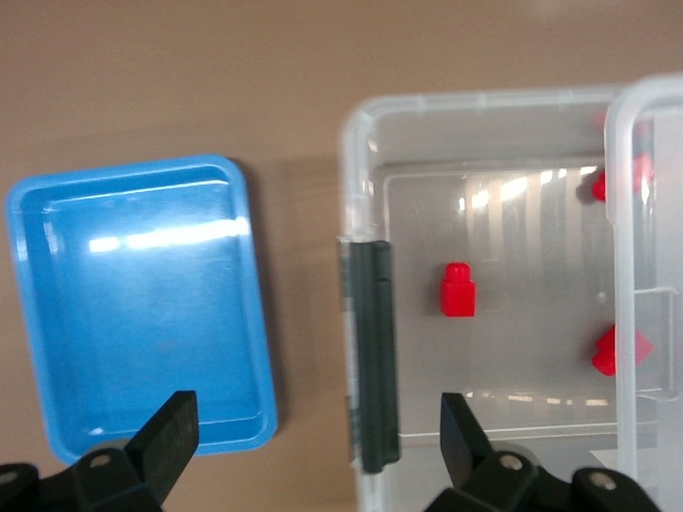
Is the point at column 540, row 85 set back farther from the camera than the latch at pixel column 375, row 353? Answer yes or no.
Yes
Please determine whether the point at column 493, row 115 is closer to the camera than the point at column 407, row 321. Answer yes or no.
Yes
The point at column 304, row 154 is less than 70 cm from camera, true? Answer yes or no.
Yes
